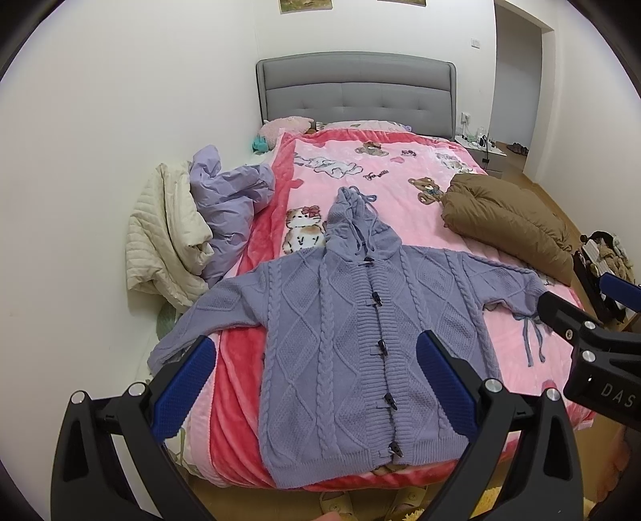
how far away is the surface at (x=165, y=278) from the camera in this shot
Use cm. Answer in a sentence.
In this image, the depth of the surface at (x=165, y=278) is roughly 54 centimeters.
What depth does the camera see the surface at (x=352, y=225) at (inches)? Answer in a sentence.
Measured from the camera, the surface at (x=352, y=225) is 28 inches away.
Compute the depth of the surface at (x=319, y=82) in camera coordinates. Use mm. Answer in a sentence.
In this image, the depth of the surface at (x=319, y=82) is roughly 1397 millimeters.
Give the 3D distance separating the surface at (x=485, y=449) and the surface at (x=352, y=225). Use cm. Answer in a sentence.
The straight-line distance between the surface at (x=485, y=449) and the surface at (x=352, y=225) is 70 centimeters.
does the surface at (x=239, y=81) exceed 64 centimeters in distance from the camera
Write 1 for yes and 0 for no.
1
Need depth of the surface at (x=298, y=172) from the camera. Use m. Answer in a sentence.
Relative to the camera, the surface at (x=298, y=172) sits at a depth of 1.06 meters.
